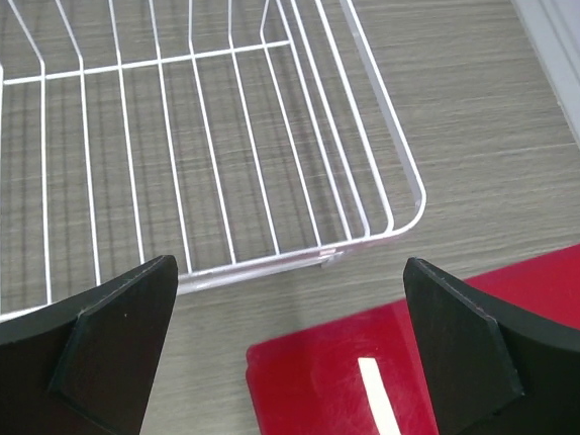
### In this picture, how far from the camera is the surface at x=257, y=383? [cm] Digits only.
25.7

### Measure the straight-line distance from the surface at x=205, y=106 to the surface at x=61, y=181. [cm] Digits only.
12.9

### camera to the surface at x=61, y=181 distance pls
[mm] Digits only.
308

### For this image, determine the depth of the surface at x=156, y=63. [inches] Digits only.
13.9

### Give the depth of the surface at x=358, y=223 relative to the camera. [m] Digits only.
0.304

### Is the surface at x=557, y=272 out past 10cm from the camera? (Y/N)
Y

